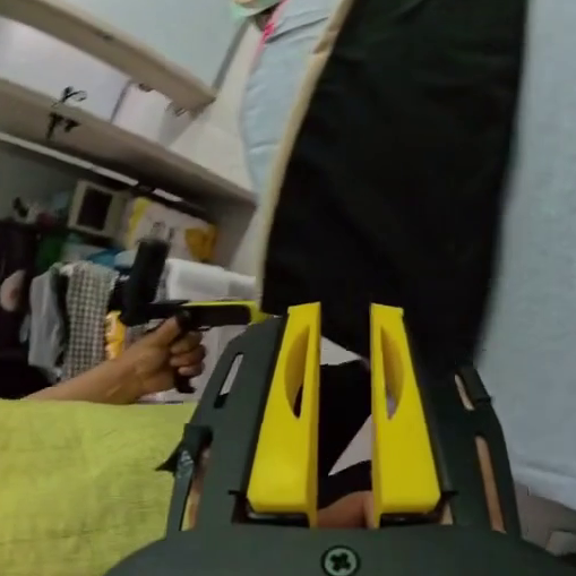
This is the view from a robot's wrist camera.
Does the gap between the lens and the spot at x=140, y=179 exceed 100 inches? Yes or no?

No.

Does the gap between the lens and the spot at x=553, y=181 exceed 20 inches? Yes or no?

No.

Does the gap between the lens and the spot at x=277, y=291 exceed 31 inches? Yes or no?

No.

